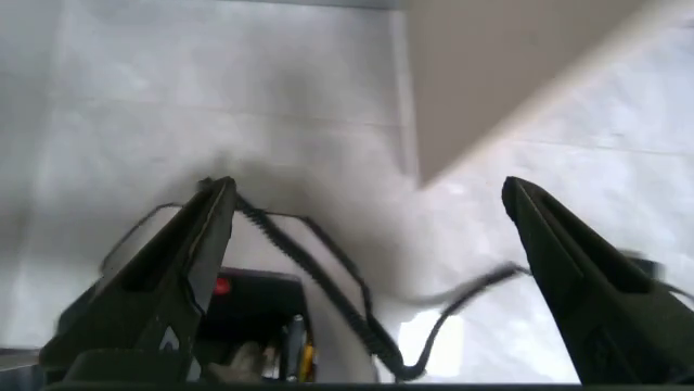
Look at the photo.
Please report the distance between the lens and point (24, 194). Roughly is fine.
83 centimetres.
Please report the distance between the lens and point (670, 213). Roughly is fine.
72 centimetres.
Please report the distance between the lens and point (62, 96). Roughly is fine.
87 centimetres.
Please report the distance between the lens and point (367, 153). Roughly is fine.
79 centimetres.
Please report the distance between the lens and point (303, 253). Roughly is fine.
52 centimetres.
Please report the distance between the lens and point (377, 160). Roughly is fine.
79 centimetres.
